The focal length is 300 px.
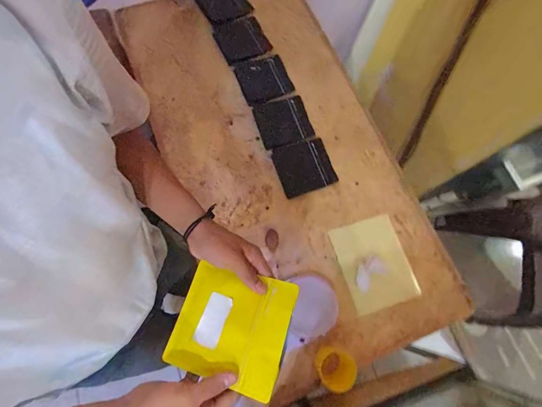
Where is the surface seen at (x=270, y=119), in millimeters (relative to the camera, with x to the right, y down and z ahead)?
(-2, -234, 833)

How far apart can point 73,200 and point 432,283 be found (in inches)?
30.84

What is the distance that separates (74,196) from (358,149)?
706 mm

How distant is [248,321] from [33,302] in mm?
220

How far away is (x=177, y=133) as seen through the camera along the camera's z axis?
81.9cm

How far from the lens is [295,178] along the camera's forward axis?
775 millimetres

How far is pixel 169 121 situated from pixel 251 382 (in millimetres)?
699

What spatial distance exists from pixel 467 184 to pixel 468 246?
0.374 m

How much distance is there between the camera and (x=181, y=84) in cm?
84.8

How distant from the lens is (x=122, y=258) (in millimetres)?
386

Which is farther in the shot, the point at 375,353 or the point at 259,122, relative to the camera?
the point at 259,122

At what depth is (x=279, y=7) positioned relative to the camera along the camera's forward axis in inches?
38.29

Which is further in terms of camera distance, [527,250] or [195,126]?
[527,250]

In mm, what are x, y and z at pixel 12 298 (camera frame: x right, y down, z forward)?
(-195, 72, 227)

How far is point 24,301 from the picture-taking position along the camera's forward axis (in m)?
0.237

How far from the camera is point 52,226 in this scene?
0.251 metres

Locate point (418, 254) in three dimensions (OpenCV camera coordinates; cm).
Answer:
(37.8, 13.2, 76.9)

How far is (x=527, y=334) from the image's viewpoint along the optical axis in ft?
4.128

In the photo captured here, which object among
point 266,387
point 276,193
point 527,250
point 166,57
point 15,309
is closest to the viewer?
point 15,309

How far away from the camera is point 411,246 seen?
2.547 feet

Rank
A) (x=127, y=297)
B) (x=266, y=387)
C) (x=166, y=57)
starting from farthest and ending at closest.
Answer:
(x=166, y=57)
(x=127, y=297)
(x=266, y=387)

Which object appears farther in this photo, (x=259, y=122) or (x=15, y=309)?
(x=259, y=122)

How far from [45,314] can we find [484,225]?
1.533 metres
